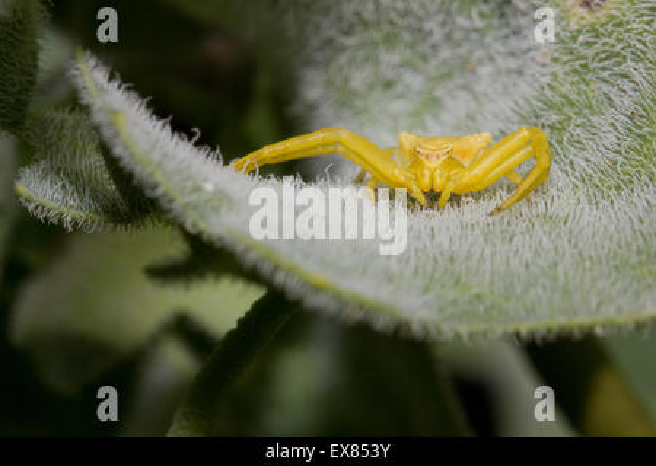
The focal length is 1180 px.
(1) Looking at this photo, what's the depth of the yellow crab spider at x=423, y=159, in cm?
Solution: 7.1 centimeters from the camera.
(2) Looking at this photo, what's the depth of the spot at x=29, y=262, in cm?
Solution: 9.6 centimeters from the camera.
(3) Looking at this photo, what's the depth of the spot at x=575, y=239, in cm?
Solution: 6.5 centimeters from the camera.
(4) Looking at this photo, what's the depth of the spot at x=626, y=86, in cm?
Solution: 7.4 centimeters from the camera.
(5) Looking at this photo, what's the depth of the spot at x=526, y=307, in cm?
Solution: 5.9 centimeters from the camera.
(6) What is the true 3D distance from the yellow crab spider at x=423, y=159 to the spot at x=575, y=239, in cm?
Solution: Roughly 1.1 centimeters in a straight line.
